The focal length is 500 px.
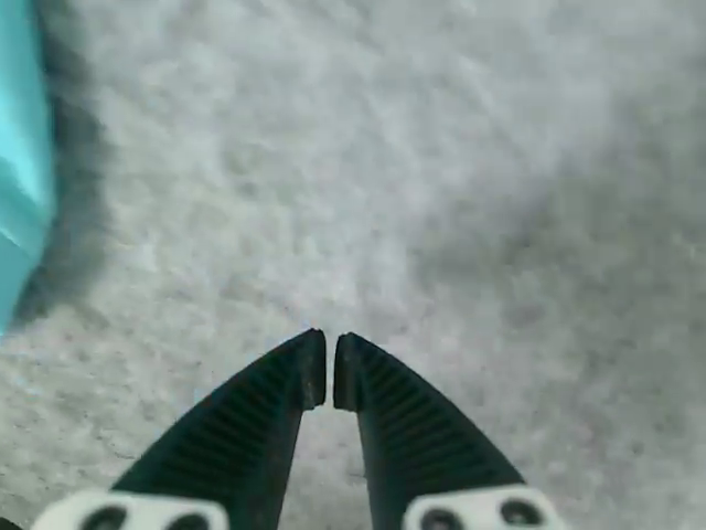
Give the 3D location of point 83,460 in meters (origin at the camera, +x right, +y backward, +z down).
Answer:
(-0.115, -0.204, 0.080)

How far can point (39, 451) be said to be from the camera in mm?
203

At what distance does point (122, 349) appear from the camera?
173mm

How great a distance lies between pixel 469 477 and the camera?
3.27 inches

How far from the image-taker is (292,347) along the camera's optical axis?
0.122m

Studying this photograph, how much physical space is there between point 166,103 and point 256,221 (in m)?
0.039

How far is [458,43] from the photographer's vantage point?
0.121 meters

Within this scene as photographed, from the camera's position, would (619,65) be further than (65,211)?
No

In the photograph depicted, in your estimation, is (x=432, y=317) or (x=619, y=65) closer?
(x=619, y=65)

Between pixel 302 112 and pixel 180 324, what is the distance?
0.273 feet

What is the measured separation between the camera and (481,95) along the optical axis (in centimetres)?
12.6

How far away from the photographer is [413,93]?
0.416ft

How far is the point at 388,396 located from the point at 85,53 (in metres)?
0.114

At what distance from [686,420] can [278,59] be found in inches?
7.06

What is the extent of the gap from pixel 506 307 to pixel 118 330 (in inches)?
5.08

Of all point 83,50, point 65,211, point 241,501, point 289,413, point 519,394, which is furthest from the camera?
point 519,394

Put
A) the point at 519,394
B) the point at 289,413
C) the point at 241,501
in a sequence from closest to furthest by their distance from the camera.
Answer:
1. the point at 241,501
2. the point at 289,413
3. the point at 519,394

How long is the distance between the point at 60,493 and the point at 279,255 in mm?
160

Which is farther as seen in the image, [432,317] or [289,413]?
[432,317]

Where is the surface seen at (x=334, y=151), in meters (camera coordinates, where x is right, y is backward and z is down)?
(-0.008, -0.136, -0.031)

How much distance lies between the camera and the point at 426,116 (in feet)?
0.425

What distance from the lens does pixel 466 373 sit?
0.171m

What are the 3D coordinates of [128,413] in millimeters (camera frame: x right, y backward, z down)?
(-89, -189, 56)
